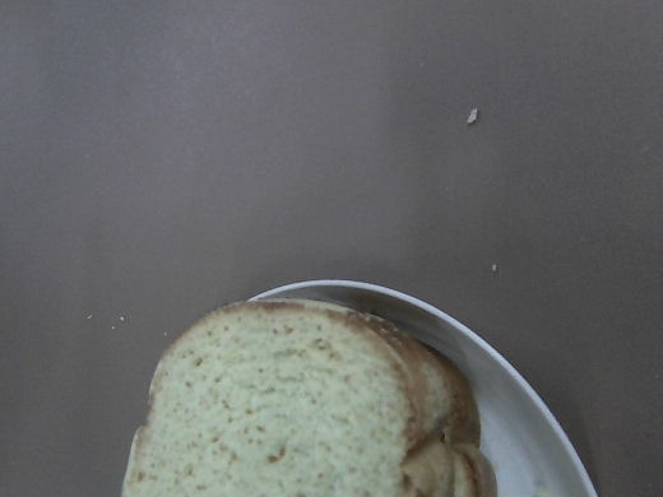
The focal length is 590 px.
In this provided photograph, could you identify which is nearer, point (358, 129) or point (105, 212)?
point (358, 129)

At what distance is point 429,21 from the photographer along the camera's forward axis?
245mm

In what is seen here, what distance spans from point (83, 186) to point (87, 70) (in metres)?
0.076

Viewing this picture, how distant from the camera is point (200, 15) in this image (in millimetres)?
324

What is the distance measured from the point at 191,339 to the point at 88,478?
7.89 inches

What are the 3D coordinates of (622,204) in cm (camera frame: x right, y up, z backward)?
(9.6, 1.5, -19.3)

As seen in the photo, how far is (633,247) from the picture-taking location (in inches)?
7.46

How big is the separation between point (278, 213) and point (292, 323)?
0.118 meters

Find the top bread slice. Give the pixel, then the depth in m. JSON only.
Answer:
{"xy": [284, 460], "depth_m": 0.149}

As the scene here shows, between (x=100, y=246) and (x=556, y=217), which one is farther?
(x=100, y=246)

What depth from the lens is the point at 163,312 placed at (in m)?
0.309

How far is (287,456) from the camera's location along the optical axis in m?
0.149

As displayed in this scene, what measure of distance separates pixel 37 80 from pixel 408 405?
0.377 m

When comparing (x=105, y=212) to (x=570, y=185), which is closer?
(x=570, y=185)

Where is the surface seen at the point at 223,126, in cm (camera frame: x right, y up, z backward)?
(-5.5, 6.2, -30.3)

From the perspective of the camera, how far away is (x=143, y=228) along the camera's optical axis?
32.7cm

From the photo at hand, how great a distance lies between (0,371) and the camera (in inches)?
15.35

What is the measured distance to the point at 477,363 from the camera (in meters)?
0.194
